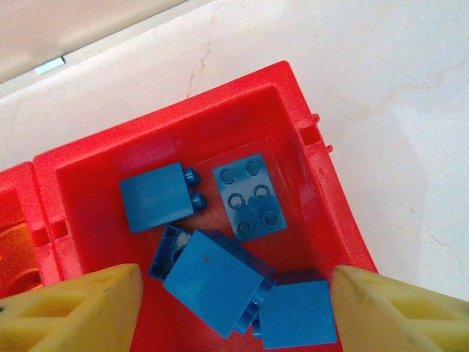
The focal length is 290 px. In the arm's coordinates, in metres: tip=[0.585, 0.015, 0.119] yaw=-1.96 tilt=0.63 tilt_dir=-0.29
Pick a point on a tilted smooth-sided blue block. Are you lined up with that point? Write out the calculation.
Tilted smooth-sided blue block: pixel (216, 282)
Spot straight below the gripper: (242, 263)
Offset right in the picture: about -0.011 m
Offset up in the picture: about -0.009 m
Picture right, in the arm's axes = (cos(yaw), sin(yaw)) = (cos(-1.96), sin(-1.96)) = (-0.379, -0.925)
Picture up, in the arm's axes = (-sin(yaw), cos(yaw)) = (0.925, -0.379)
Move = offset right * picture right + offset up * picture up = -0.011 * (-0.379, -0.925) + (-0.009) * (0.925, -0.379) = (-0.004, 0.014) m
New position = tip + move = (0.585, 0.015) + (-0.004, 0.014) = (0.581, 0.029) m
Distance to move = sqrt((-0.004)^2 + 0.014^2) = 0.015 m
Lined up (within 0.02 m)? 0.015 < 0.02, so yes
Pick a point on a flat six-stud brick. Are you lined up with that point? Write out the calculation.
Flat six-stud brick: pixel (249, 196)
Spot straight below the gripper: (242, 263)
Offset right in the picture: about 0.002 m
Offset up in the picture: about 0.032 m
Picture right, in the arm's axes = (cos(yaw), sin(yaw)) = (cos(-1.96), sin(-1.96)) = (-0.379, -0.925)
Picture up, in the arm's axes = (-sin(yaw), cos(yaw)) = (0.925, -0.379)
Move = offset right * picture right + offset up * picture up = 0.002 * (-0.379, -0.925) + 0.032 * (0.925, -0.379) = (0.029, -0.014) m
New position = tip + move = (0.585, 0.015) + (0.029, -0.014) = (0.614, 0.001) m
Distance to move = sqrt(0.029^2 + (-0.014)^2) = 0.032 m
Lined up (within 0.02 m)? 0.032 >= 0.02, so no
